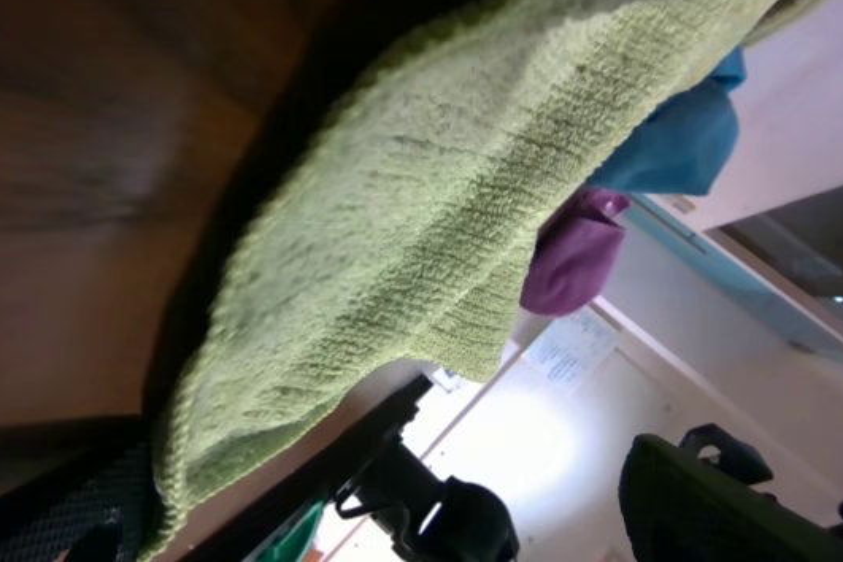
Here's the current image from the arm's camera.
Is 2 centimeters of forward travel too little to carry the fingertips to the point where they line up with the green cloth at column 375, row 269? Reply YES or NO.
Answer: YES
Move the blue cloth at column 669, row 159, not the camera: which way, horizontally, gets it centred in the image?
Answer: left
Is the gripper's alignment error with respect to the green cloth at column 375, row 269 more than 1 centimeter? Reply YES or NO.
Answer: YES
in the photo, does the blue cloth at column 669, row 159 have to go down or up to get to the green cloth at column 375, row 269?
Answer: down
The blue cloth at column 669, row 159 is the goal; which way does the green cloth at column 375, row 269 move relative to the camera: farther or closer?
Answer: farther
